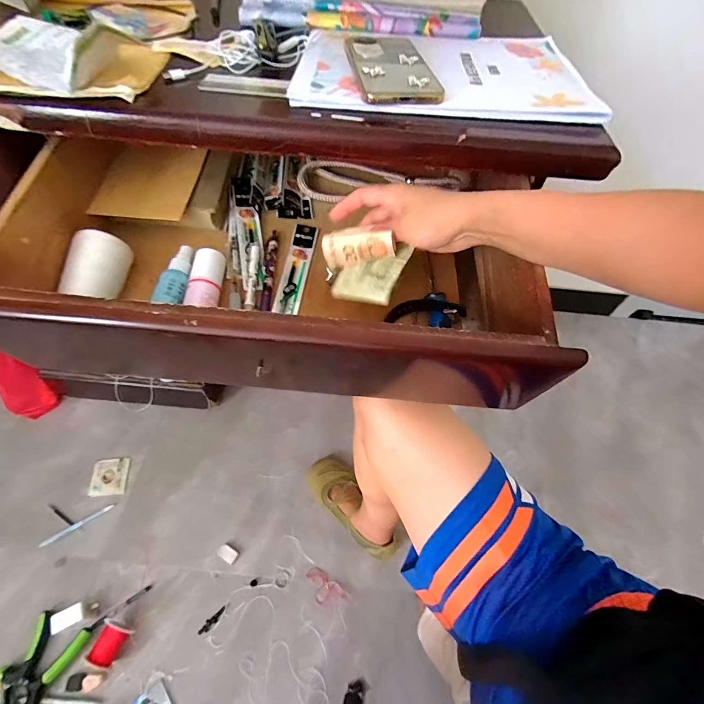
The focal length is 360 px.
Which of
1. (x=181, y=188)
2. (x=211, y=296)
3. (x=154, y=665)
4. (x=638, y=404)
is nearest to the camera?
(x=211, y=296)

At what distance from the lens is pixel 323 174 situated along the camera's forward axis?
50.8 cm

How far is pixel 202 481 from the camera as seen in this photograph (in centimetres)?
81.8

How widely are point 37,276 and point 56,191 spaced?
4.01 inches

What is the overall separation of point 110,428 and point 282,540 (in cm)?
48.8

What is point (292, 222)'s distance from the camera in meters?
0.466

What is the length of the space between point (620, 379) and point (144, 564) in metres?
1.232

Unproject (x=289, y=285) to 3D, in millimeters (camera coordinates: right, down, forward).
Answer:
(-74, -79, 429)

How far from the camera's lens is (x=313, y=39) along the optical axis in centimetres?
41.5

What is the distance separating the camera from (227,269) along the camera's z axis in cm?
42.9

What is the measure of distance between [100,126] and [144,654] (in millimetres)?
822

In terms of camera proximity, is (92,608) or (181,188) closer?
(181,188)

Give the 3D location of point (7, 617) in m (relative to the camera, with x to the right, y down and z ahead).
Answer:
(-0.620, 0.478, 0.649)

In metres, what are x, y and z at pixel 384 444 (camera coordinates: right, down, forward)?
(0.041, 0.118, 0.457)

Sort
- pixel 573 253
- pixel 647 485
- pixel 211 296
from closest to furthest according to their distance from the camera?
pixel 573 253, pixel 211 296, pixel 647 485

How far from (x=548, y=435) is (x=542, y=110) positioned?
790 mm

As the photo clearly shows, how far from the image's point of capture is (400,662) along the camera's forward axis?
65.3 centimetres

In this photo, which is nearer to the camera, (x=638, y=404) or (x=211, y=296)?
(x=211, y=296)

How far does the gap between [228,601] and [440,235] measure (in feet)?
2.473

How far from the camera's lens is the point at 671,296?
268mm

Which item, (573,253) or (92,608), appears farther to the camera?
(92,608)

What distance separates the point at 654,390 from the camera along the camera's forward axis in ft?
3.048

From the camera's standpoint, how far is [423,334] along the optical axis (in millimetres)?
288
